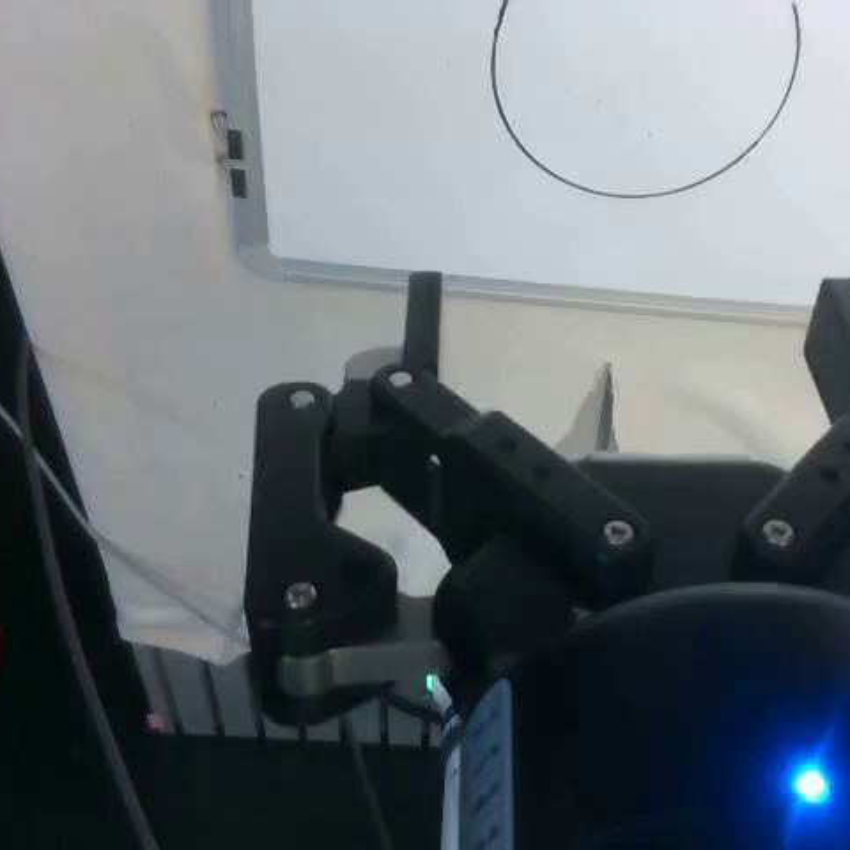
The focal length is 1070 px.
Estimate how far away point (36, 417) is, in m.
0.753
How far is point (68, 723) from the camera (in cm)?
108.9
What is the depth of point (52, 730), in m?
1.089
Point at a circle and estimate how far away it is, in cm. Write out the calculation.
Location: (633, 98)
Edge pixels: (494, 100), (787, 100)
Apparent size = 787 − 494 = 293 px
Physical size ≈ 14.7 cm
Depth = focal length × physical size ÷ apparent size = 1070 × 14.7 ÷ 293 = 53.7 cm
